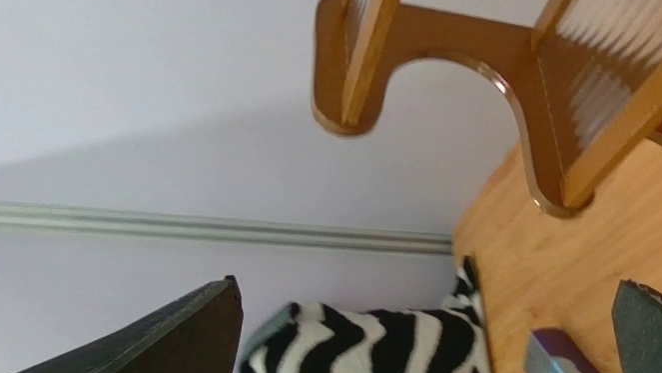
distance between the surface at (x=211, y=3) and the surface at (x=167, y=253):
52.8 cm
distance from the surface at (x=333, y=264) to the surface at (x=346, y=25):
75.9 cm
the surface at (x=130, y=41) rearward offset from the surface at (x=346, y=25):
33.6 cm
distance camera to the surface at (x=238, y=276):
108.6 cm
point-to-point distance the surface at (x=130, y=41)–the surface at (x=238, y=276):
47.4 cm
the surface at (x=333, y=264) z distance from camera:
111.3 cm
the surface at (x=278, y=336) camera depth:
96.8 cm
